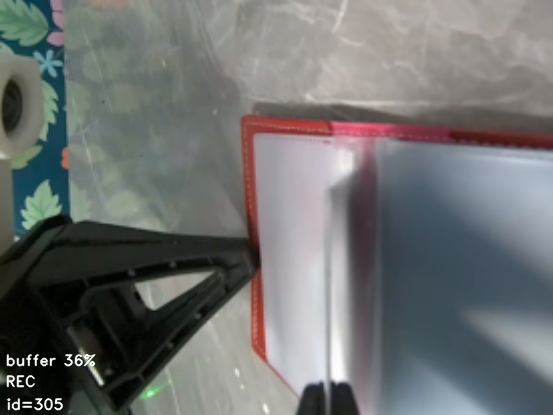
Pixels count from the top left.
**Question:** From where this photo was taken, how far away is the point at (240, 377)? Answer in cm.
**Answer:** 22.0 centimetres

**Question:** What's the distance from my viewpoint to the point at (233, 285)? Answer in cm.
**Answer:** 18.1 centimetres

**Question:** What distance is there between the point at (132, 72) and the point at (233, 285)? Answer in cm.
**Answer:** 19.3 centimetres

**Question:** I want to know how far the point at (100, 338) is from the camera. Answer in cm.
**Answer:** 17.4 centimetres

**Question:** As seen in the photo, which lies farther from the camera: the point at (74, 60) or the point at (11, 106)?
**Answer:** The point at (74, 60)

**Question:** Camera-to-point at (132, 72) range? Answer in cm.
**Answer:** 30.2 centimetres

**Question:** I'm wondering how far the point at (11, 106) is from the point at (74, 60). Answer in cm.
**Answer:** 33.4 centimetres

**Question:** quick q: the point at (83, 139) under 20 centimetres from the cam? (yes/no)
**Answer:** No

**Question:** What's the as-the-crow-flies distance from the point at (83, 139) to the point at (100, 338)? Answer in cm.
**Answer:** 33.6 centimetres

